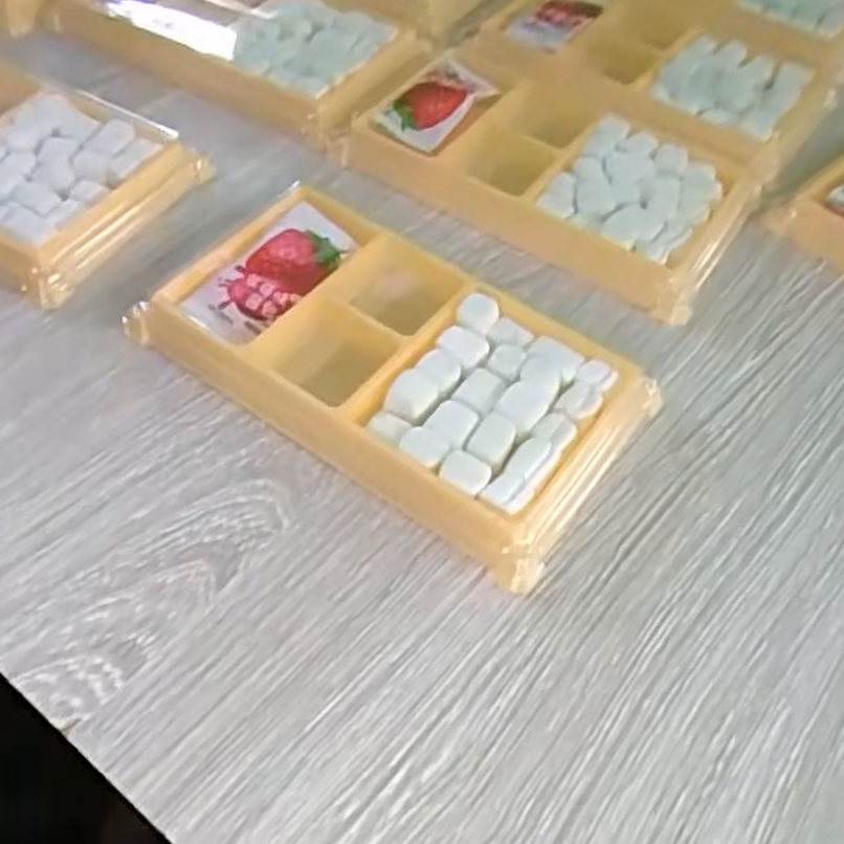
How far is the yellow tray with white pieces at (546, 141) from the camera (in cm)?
29.8
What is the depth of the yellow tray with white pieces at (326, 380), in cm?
24.1
